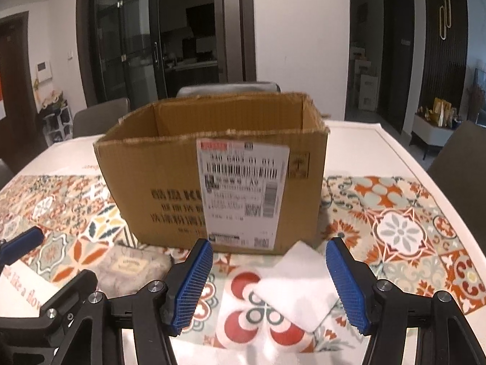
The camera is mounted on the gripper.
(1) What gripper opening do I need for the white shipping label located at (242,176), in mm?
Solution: 72 mm
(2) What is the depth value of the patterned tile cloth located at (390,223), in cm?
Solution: 28 cm
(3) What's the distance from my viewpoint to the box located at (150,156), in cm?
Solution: 17 cm
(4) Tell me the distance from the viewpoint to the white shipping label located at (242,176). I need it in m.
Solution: 0.18 m
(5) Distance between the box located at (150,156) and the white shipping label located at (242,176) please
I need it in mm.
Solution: 84 mm
